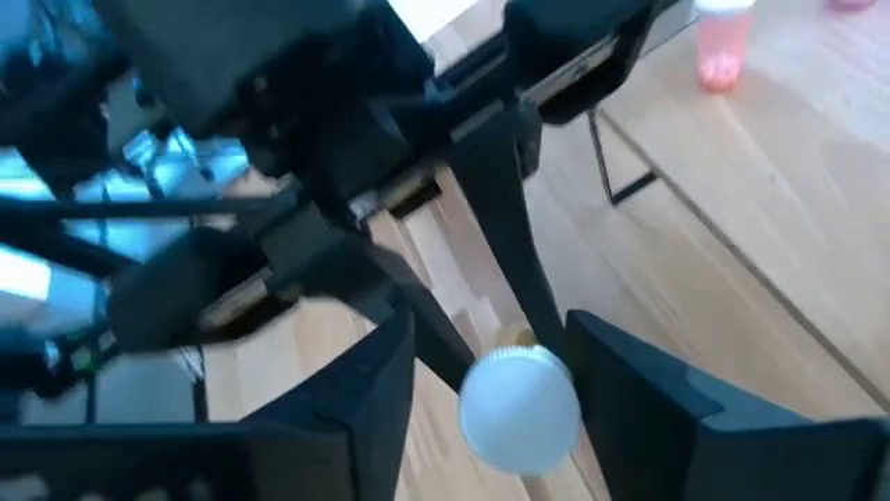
Query: Would it be wrong to deny that the small orange bottle at (725, 49) is to the right of the white cap at (520, 408), from the camera's perspective?
A: no
B: yes
Result: B
Query: Suppose the robot picks up the small orange bottle at (725, 49), then the white cap at (520, 408). Which way does its hand move between the picks, left or right?
A: right
B: left
Result: B
Query: When handing tools across in bottom-to-top image order, which of the small orange bottle at (725, 49) or the white cap at (520, 408) passes over last?
A: the white cap
B: the small orange bottle
Result: B
